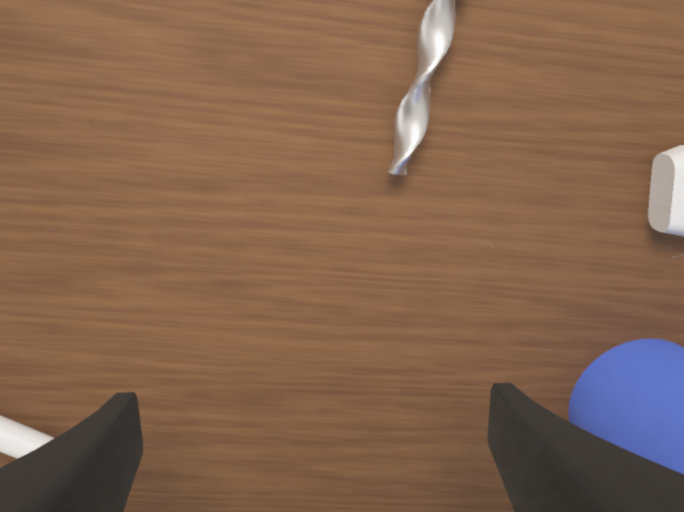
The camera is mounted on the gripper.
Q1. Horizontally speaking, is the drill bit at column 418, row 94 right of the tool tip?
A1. yes

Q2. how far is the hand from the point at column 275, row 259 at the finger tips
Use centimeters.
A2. approximately 5.1 centimetres

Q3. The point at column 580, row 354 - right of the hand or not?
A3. yes

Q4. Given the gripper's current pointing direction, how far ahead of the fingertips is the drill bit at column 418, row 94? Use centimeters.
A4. approximately 3.5 centimetres

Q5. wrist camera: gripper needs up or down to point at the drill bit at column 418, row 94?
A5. up

